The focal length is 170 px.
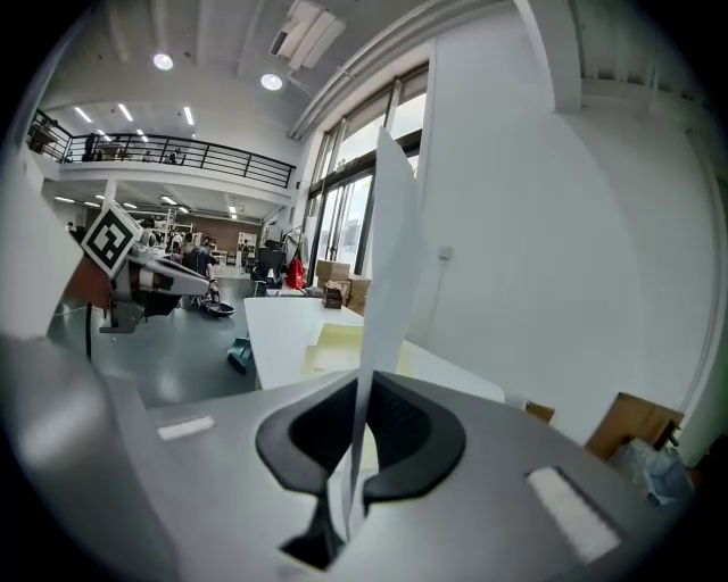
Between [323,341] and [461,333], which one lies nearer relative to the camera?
[323,341]

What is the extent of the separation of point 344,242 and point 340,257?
0.839ft

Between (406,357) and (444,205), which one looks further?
(444,205)

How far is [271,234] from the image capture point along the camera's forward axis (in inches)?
196.51

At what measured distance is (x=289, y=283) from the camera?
3.327m

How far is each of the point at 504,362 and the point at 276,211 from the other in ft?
23.551

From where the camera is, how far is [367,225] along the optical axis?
7.607ft

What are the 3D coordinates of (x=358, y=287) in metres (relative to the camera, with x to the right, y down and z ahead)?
(-0.074, 0.000, 1.815)

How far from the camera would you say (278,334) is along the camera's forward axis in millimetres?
579

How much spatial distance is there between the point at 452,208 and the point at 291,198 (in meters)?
4.862

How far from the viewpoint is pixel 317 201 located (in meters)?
3.832

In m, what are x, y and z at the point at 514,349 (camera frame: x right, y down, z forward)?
(0.868, 0.366, 0.781)

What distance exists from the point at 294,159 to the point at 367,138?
3.551 meters

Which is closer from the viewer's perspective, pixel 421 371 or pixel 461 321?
pixel 421 371

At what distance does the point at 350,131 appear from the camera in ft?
9.801

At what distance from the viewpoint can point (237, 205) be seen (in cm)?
503.8

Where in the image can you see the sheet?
(385, 262)

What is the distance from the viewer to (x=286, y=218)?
4.757m
